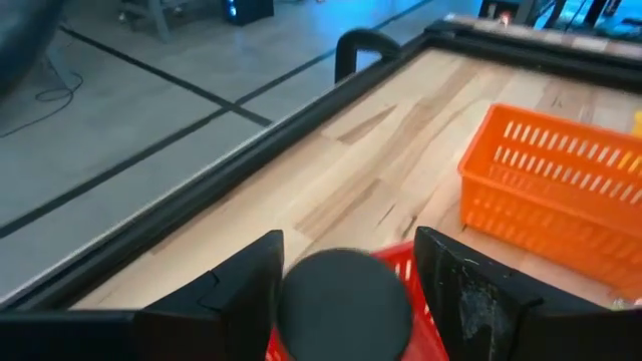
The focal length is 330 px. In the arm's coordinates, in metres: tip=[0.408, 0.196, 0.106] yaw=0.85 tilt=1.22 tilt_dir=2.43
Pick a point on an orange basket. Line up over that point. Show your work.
Orange basket: at (552, 168)
Going straight down, the gripper lands at: (352, 260)
Error right in the picture ~ 0.186 m
Error up in the picture ~ 0.153 m
Picture right, in the arm's axes = (cos(yaw), sin(yaw)) = (cos(0.85), sin(0.85)) = (0.660, 0.751)
Picture up, in the arm's axes = (-sin(yaw), cos(yaw)) = (-0.751, 0.660)
Move = error right * picture right + error up * picture up = 0.186 * (0.660, 0.751) + 0.153 * (-0.751, 0.660) = (0.008, 0.241) m
Target = tip + move = (0.408, 0.196) + (0.008, 0.241) = (0.416, 0.437) m
Length of the move = sqrt(0.008**2 + 0.241**2) = 0.241 m
Already lined up (within 0.02 m)? 0.241 >= 0.02, so no
